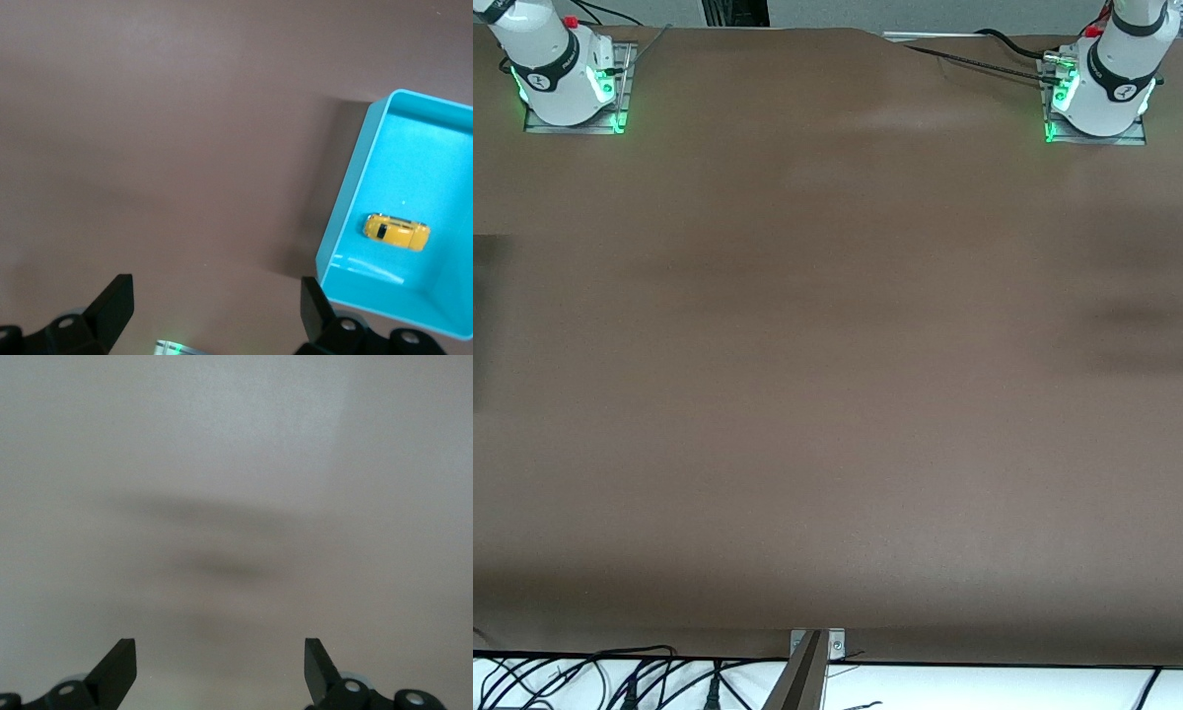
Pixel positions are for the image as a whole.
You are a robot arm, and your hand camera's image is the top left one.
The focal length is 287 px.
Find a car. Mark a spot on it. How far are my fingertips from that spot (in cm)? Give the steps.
Where the fingertips would meet: at (219, 283), depth ≈ 16.4 cm
Car: at (396, 232), depth ≈ 47.5 cm
Forward = object depth - fingertip depth = 47.5 - 16.4 = 31.1 cm
Right of the fingertips ≈ 27.6 cm
Down from the fingertips ≈ 3.1 cm
Total distance = sqrt(forward^2 + right^2 + down^2) = sqrt(31.1^2 + 27.6^2 + 3.1^2) = 41.7 cm
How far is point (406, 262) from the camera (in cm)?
51.5
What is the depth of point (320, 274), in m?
0.461
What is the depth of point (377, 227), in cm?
48.3
